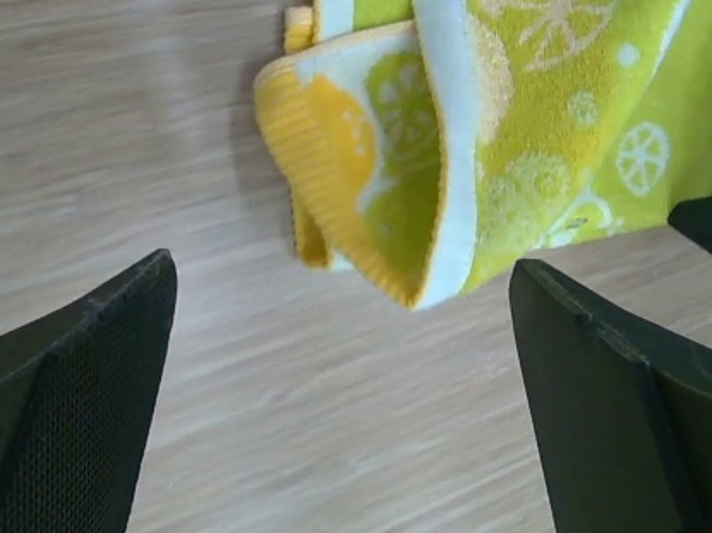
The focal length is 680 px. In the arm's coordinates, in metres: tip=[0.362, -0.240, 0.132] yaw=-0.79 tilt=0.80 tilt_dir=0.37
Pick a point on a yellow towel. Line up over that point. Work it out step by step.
Yellow towel: pixel (555, 101)
Going straight down, the gripper lands at: (237, 188)
Gap right in the image ~ 0.109 m
Gap up in the image ~ 0.032 m
Image right, in the arm's axes = (cos(yaw), sin(yaw)) = (cos(-0.79), sin(-0.79)) = (0.704, -0.710)
Image up, in the arm's axes = (-sin(yaw), cos(yaw)) = (0.710, 0.704)
Move = gap right * image right + gap up * image up = 0.109 * (0.704, -0.710) + 0.032 * (0.710, 0.704) = (0.099, -0.055) m
Target = tip + move = (0.362, -0.240) + (0.099, -0.055) = (0.461, -0.295) m
Length of the move = sqrt(0.099**2 + (-0.055)**2) = 0.113 m
Lined up to begin with (within 0.02 m)? 0.113 >= 0.02, so no
